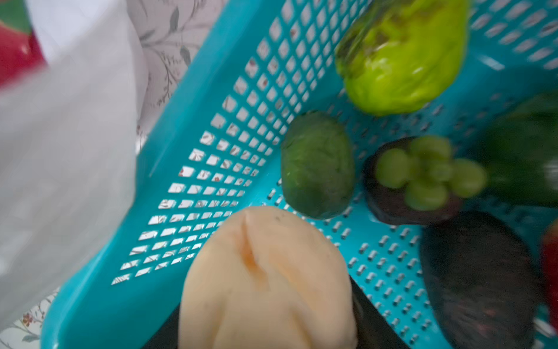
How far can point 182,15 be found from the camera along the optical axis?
0.207m

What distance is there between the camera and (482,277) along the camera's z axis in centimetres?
11.6

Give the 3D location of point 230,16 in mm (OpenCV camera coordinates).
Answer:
(-22, -67, 90)

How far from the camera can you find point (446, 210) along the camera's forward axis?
114mm

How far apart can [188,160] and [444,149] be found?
0.454 ft

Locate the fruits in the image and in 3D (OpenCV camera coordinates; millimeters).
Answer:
(418,179), at (77, 3, 111)

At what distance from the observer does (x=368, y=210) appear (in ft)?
0.569

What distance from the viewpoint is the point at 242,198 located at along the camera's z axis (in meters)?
0.179

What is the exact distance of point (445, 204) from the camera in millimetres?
111

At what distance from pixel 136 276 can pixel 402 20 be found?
213 mm

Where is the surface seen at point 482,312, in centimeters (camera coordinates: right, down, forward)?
(11.1, 7.0, 11.1)

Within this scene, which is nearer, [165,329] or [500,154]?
[165,329]

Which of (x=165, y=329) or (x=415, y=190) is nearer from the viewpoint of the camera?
(x=165, y=329)

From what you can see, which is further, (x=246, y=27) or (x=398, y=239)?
(x=398, y=239)

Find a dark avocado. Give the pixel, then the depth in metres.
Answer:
(476, 281), 0.116 metres

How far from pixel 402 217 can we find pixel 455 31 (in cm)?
9.9

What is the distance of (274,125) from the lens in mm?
152

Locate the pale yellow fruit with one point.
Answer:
(267,284)

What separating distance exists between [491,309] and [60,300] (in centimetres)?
22.7

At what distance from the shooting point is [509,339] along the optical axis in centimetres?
10.2
